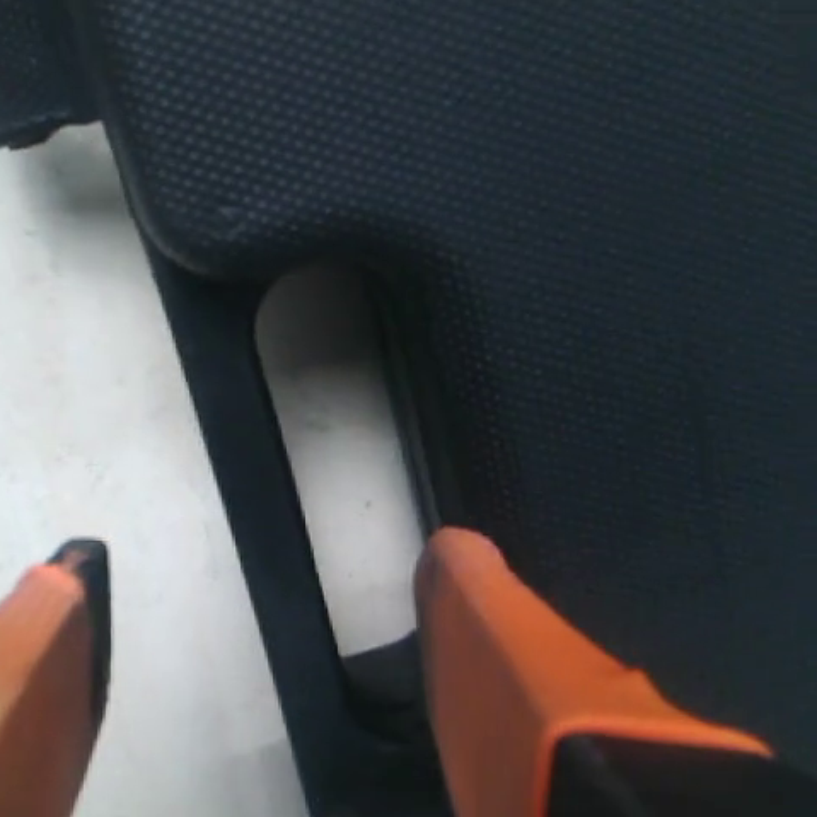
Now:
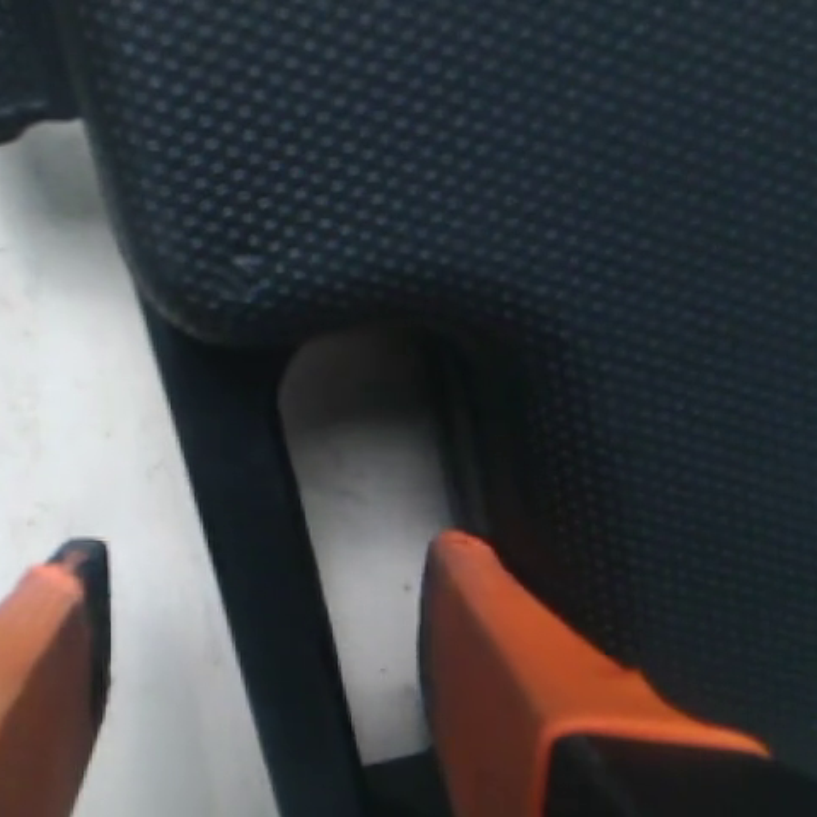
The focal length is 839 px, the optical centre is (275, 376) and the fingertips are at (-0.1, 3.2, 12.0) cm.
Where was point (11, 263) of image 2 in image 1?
[38, 244]
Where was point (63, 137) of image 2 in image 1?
[84, 138]
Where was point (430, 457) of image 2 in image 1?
[379, 392]
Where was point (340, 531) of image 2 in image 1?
[312, 454]
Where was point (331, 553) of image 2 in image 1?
[306, 472]
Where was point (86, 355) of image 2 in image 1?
[100, 318]
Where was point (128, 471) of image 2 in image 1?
[138, 414]
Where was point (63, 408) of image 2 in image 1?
[83, 362]
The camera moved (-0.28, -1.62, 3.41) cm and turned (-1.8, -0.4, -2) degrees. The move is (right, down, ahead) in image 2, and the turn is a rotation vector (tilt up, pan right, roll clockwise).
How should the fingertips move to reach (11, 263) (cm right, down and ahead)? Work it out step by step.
Match in image 1: (38, 244)
Lens distortion: small
Corrected for the turn = (38, 244) rotated by (1.8, 0.4, 2) degrees = (48, 209)
Shift in y = 209 − 263 = -54 px
Pixels from centre = 209 − 376 = -167 px
Depth = (focal length × move down − pixels from centre × move ahead) / shift = (839 × (-1.62) − (-167) × 3.41) / (-54) = (-1359.18 − (-569.47)) / (-54) = -789.71 / (-54) = 14.6 cm
Right of the camera = (x − centre x) × depth / focal length = (11 − 275) × 14.6 / 839 = -4.6 cm
Down from the camera = (y − centre y) × depth / focal length = (263 − 376) × 14.6 / 839 = -2.0 cm
Offset = (right, down, depth) − fingertips = (-4.6, -2.0, 14.6) − (-0.1, 3.2, 12.0) = (-4.5, -5.2, 2.6) cm
Between the fingers? no
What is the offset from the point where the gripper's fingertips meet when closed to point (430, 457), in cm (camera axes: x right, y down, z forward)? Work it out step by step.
Match in image 1: (379, 392)
Lens distortion: small
Corrected for the turn = (379, 392) rotated by (1.8, 0.4, 2) degrees = (385, 369)
Shift in y = 369 − 457 = -88 px
Pixels from centre = 369 − 376 = -7 px
Depth = (focal length × move down − pixels from centre × move ahead) / shift = (839 × (-1.62) − (-7) × 3.41) / (-88) = (-1359.18 − (-23.87)) / (-88) = -1335.31 / (-88) = 15.2 cm
Right of the camera = (x − centre x) × depth / focal length = (430 − 275) × 15.2 / 839 = 2.8 cm
Down from the camera = (y − centre y) × depth / focal length = (457 − 376) × 15.2 / 839 = 1.5 cm
Offset = (right, down, depth) − fingertips = (2.8, 1.5, 15.2) − (-0.1, 3.2, 12.0) = (2.9, -1.7, 3.2) cm
Between the fingers? no
